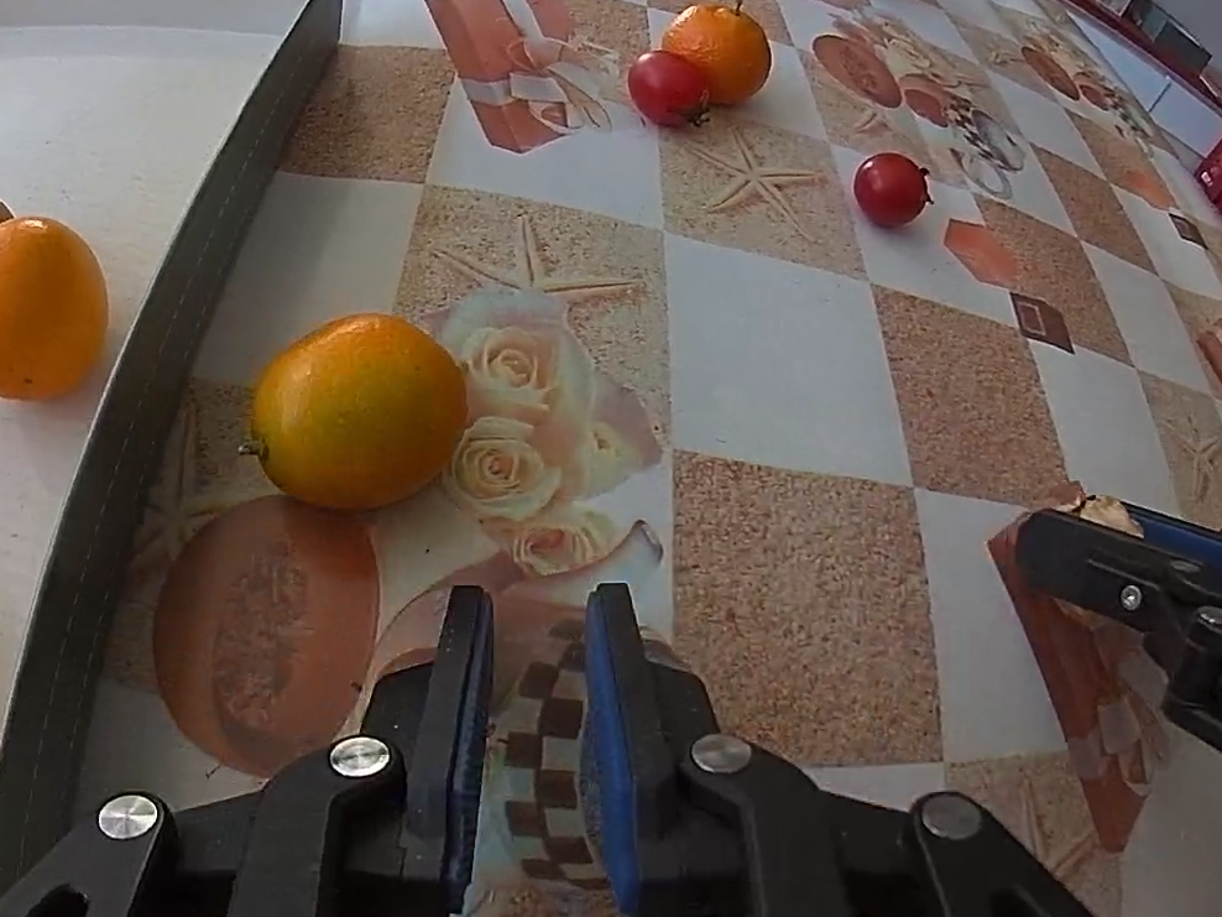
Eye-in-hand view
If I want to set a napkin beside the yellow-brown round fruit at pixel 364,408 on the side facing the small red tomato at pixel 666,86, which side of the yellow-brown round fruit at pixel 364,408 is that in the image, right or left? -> right
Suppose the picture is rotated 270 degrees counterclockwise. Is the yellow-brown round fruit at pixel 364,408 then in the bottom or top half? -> top
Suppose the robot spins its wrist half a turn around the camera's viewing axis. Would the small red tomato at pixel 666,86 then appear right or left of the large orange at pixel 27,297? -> left
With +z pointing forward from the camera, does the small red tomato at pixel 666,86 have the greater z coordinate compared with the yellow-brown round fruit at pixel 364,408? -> yes
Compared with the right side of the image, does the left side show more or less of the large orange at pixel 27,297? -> more
